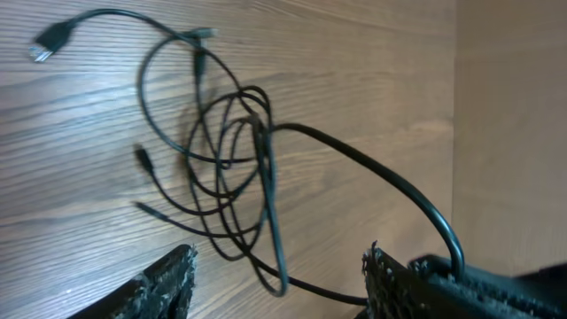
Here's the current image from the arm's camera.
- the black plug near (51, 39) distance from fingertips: 11.4 in
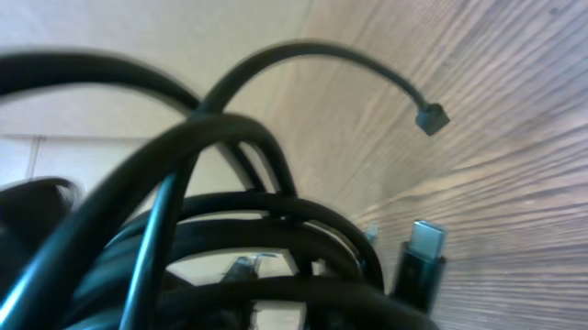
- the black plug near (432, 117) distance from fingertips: 8.6 in
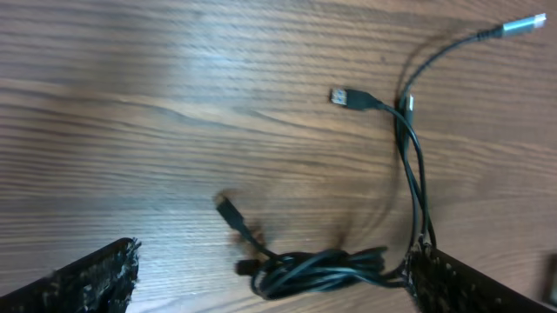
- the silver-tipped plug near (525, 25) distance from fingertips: 15.3 in
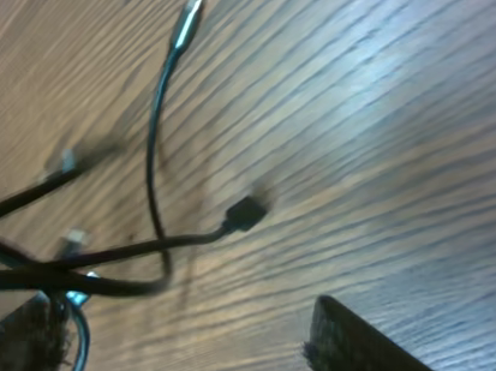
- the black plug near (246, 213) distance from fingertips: 5.2 in
